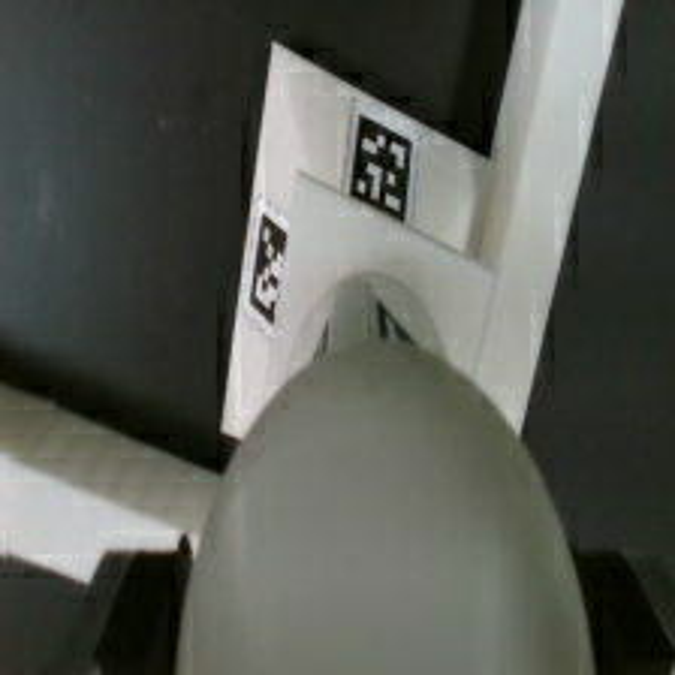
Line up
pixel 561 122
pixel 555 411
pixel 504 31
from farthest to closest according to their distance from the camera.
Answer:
pixel 555 411 > pixel 504 31 > pixel 561 122

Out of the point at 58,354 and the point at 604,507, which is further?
the point at 604,507

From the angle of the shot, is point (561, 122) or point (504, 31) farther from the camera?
point (504, 31)

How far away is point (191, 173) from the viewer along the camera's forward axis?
0.604 ft

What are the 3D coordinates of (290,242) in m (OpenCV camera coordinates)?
(-0.014, -0.014, 0.127)

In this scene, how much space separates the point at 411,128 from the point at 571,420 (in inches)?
4.10

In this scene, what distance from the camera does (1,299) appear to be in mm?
188

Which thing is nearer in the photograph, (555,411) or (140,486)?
(140,486)

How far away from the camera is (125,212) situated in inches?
7.29

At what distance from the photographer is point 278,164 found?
0.572 ft

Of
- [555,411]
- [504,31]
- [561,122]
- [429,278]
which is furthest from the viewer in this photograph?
[555,411]

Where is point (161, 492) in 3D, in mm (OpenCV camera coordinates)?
(-67, 33, 176)

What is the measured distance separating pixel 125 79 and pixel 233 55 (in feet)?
0.13

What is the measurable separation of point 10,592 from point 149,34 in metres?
0.15

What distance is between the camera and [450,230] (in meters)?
0.18

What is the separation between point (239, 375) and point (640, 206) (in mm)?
168

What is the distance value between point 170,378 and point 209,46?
3.00 inches

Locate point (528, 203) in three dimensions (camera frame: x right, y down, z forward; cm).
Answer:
(6.3, -2.4, 16.1)

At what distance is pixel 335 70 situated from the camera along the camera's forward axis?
0.593 ft

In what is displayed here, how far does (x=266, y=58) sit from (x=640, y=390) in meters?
0.18

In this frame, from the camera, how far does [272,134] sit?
0.17 m

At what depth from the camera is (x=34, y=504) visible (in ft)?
0.56

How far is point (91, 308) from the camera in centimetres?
19.1
